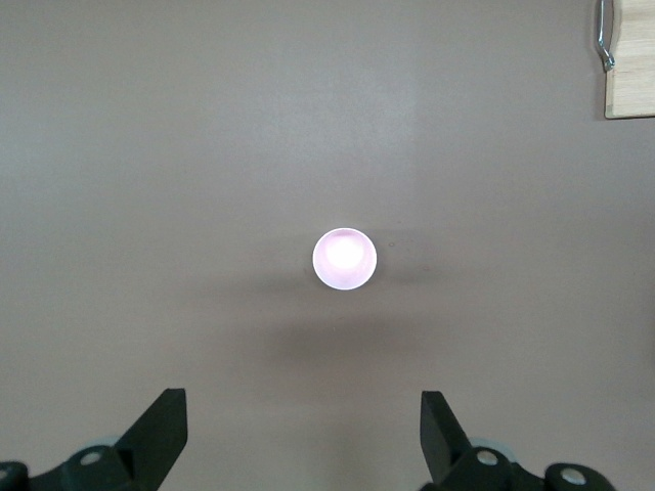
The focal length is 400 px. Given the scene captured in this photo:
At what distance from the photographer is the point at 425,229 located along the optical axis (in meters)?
0.550

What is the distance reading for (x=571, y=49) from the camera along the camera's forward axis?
504 mm

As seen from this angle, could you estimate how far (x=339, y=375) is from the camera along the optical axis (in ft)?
1.940

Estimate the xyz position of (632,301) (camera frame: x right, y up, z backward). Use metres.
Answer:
(0.430, -0.073, -0.559)

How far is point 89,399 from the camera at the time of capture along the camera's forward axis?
609mm

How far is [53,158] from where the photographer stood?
0.546 m

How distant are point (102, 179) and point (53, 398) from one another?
1.160 feet

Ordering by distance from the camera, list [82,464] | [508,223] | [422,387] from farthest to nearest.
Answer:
[422,387]
[508,223]
[82,464]

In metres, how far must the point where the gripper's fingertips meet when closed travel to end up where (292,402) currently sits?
0.471

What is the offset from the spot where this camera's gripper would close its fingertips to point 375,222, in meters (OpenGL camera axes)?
(0.072, 0.100, -0.386)

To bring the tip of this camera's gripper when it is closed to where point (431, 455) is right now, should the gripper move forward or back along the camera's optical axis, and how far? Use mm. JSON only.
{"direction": "back", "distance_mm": 33}

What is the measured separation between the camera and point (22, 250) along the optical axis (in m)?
0.571

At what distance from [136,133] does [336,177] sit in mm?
279

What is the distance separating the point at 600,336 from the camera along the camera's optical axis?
570mm

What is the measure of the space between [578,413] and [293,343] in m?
0.442

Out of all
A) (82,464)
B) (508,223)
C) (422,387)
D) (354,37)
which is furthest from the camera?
(422,387)

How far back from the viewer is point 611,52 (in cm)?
49.9

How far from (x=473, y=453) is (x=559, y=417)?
1.987 feet

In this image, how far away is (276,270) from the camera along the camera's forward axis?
0.566m

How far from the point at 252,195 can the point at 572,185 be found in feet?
1.434

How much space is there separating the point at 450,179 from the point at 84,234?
522 millimetres

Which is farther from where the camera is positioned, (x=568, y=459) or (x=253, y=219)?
(x=568, y=459)

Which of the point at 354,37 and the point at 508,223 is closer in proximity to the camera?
the point at 354,37

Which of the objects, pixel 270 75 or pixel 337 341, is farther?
pixel 337 341

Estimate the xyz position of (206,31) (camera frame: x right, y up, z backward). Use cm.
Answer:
(-16.2, 28.5, -51.2)

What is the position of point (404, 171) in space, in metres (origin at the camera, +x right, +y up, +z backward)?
(0.100, 0.106, -0.537)

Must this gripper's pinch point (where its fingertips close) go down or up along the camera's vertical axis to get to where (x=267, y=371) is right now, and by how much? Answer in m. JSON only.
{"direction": "down", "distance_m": 0.120}
